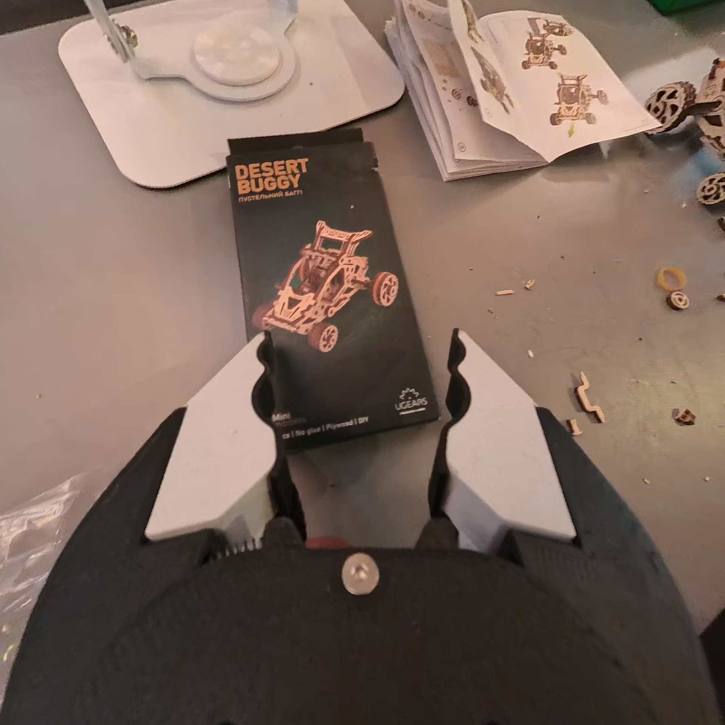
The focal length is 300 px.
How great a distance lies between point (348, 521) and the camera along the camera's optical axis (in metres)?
0.164

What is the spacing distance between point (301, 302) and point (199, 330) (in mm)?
69

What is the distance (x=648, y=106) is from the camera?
9.99 inches

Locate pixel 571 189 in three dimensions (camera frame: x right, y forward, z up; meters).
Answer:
(0.164, 0.238, 0.135)

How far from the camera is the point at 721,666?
160 millimetres

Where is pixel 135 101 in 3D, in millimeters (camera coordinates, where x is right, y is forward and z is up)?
(-163, 218, 187)

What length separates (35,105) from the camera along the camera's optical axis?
21.4cm

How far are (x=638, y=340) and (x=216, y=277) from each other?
28.5 cm

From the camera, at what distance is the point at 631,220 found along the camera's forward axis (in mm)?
235

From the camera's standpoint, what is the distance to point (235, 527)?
63mm

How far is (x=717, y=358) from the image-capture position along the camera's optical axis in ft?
0.688

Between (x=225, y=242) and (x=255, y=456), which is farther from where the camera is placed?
(x=225, y=242)

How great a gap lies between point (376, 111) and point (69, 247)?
0.780 feet

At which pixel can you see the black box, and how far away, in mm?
(333, 290), 169 mm

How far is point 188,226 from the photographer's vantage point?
7.89 inches

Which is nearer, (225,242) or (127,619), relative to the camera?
(127,619)

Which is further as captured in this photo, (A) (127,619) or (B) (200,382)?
(B) (200,382)

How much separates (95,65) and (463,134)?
273 millimetres
